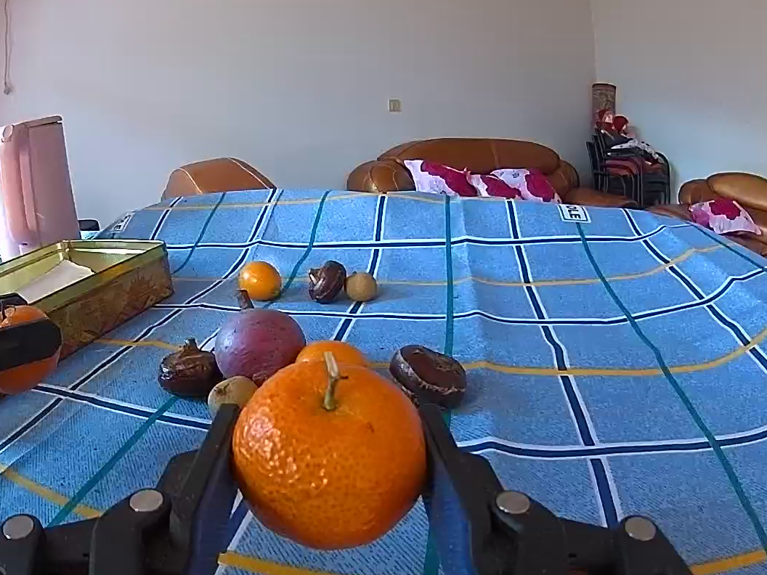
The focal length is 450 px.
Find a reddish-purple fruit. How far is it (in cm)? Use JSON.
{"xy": [257, 343], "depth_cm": 23.9}
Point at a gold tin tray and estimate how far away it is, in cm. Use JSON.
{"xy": [132, 274], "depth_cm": 38.0}
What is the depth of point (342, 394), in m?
0.095
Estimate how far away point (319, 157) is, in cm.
283.8
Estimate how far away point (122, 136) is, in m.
2.326
